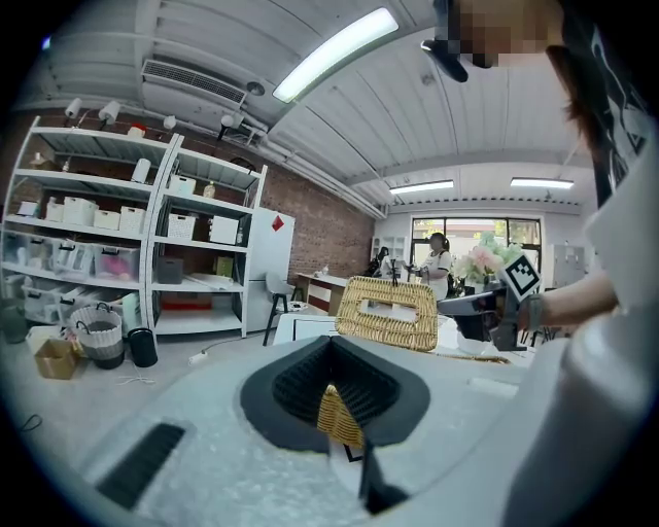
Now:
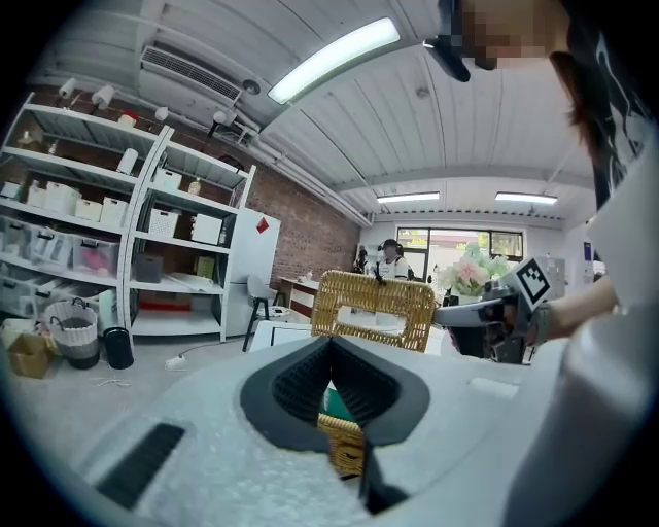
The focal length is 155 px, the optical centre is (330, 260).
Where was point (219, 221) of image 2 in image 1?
[236, 222]
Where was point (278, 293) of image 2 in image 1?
[296, 289]
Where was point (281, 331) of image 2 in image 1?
[302, 324]
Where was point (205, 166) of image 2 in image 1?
[217, 169]
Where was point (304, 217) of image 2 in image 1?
[317, 213]
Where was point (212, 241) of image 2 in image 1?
[230, 241]
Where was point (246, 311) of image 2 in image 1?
[266, 307]
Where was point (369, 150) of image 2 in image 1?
[378, 142]
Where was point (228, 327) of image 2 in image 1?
[248, 323]
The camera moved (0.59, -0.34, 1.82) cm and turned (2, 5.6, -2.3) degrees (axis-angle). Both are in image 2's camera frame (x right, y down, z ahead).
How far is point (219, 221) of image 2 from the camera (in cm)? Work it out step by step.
Same point in image 1: (236, 222)
Lens distortion: too large to triangulate
Estimated depth ≈ 132.8 cm
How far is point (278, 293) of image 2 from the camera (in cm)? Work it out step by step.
Same point in image 1: (296, 289)
Lens distortion: small
Without the rotation = (296, 289) rotated by (-2, -5.6, 2.3) degrees = (278, 294)
Parallax in y = 294 - 293 = 1 px, too small to triangulate
Estimated depth ≈ 185.1 cm
